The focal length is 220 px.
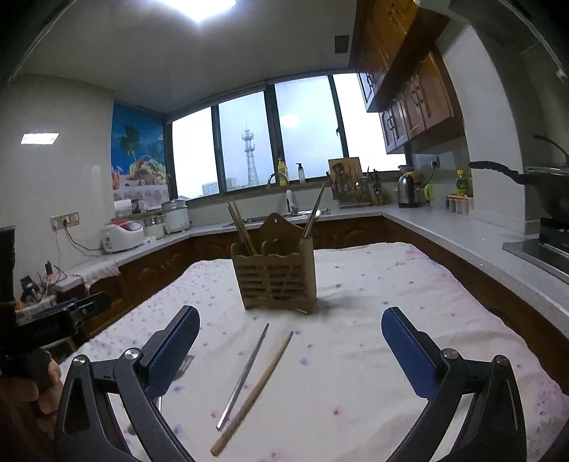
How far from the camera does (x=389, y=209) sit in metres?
1.418

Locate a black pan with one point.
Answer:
(540,178)

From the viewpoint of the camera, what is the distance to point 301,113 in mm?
2031

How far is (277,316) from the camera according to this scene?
0.409 m

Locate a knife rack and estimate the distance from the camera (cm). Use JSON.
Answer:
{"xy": [355, 187], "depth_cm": 176.7}

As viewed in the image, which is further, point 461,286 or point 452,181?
point 452,181

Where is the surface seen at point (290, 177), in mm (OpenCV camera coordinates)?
(17, -661, 2154)

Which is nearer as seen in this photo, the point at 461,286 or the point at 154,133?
the point at 461,286

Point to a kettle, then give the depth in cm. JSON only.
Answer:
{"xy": [407, 192], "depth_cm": 136.8}

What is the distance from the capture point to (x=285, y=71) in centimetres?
179.9

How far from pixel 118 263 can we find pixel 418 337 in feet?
4.380

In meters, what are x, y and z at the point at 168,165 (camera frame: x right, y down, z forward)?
(-1.495, -0.969, 2.312)

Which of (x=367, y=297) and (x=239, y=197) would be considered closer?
(x=367, y=297)

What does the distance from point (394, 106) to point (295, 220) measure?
48.33 inches

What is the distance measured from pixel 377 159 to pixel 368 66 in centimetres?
97.7

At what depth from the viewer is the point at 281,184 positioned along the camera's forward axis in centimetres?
200.2

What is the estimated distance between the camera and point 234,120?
215.7 centimetres

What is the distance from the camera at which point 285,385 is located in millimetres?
234

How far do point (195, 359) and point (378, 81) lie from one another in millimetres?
1814

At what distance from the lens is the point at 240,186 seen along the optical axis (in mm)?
2295
